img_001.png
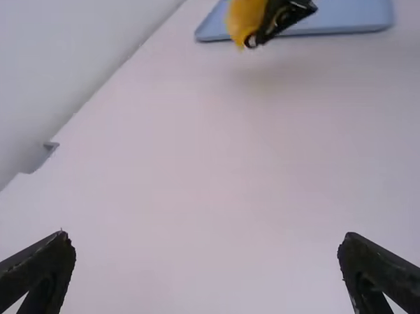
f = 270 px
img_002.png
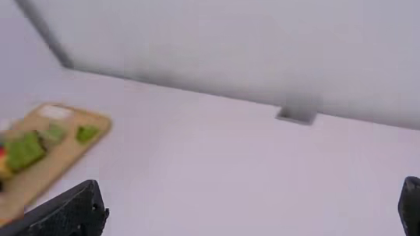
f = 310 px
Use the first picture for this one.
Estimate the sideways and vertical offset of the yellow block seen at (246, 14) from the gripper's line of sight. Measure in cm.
Right by 5.6 cm, then up by 7.4 cm.

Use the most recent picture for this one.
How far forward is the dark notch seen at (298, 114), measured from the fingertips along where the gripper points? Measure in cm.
~38.5 cm.

